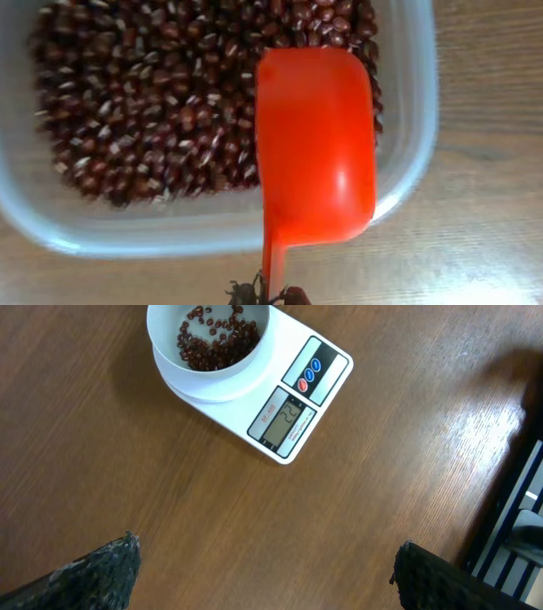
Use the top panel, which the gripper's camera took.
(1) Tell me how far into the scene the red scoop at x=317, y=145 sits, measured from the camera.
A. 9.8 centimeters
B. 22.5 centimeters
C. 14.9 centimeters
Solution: A
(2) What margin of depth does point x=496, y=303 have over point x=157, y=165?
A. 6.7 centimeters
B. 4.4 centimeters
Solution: B
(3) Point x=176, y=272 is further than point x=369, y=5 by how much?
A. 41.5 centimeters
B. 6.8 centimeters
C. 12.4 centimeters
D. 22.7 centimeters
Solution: B
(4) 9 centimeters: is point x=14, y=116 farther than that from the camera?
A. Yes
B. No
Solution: A
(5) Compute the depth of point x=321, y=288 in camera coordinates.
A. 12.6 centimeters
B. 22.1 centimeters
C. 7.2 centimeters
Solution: B
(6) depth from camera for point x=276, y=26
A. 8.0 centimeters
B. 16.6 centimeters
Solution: B
